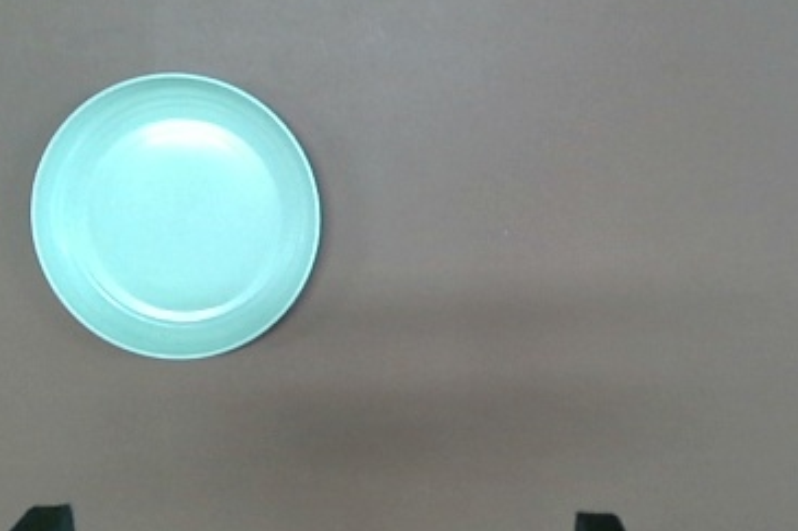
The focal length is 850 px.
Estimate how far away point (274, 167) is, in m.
0.599
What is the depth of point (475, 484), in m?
0.632
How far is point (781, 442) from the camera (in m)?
0.632
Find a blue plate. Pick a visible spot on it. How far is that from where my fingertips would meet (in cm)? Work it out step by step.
Where the fingertips would meet: at (332, 529), depth ≈ 16.4 cm
Blue plate: at (175, 195), depth ≈ 60.3 cm
Forward = object depth - fingertip depth = 60.3 - 16.4 = 43.9 cm
Right of the fingertips ≈ -14.0 cm
Down from the fingertips ≈ -7.9 cm
Distance = √(forward² + right² + down²) = √(43.9² + (-14.0)² + (-7.9)²) = 46.8 cm
